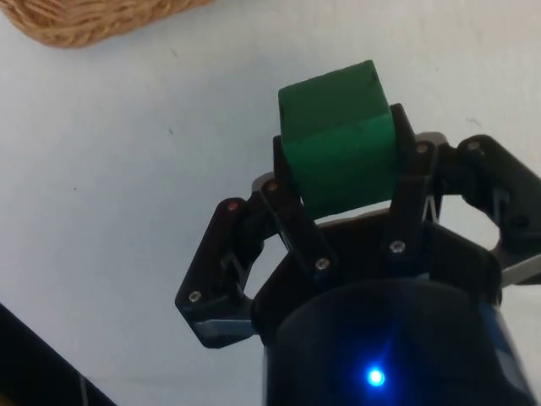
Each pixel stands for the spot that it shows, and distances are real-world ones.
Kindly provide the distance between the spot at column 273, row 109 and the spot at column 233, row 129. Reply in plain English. roughly 3.9 cm
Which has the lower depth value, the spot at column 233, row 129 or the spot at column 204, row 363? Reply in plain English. Closer: the spot at column 233, row 129
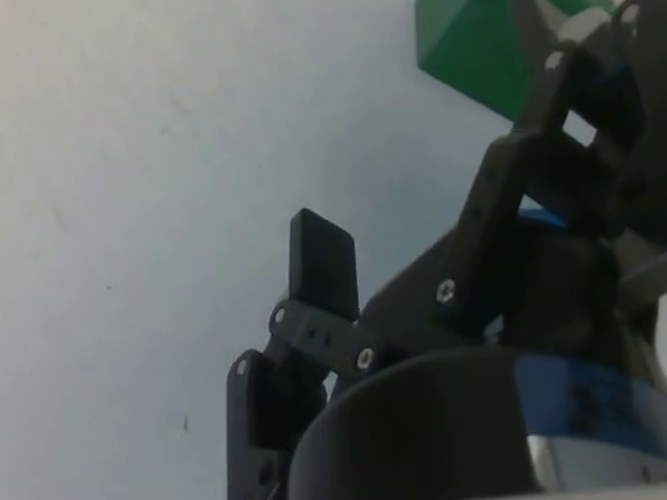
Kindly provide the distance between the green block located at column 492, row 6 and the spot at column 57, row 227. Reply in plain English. roughly 25.2 cm
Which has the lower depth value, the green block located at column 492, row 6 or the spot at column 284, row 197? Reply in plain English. Closer: the green block located at column 492, row 6
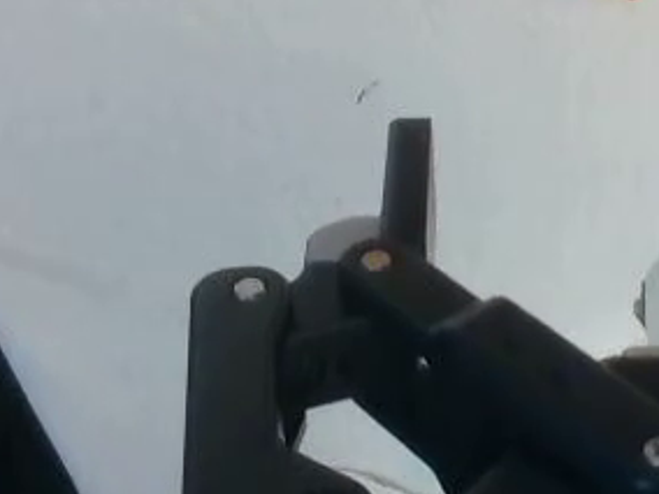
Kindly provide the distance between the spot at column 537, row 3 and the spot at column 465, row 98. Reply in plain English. roughly 5.9 cm
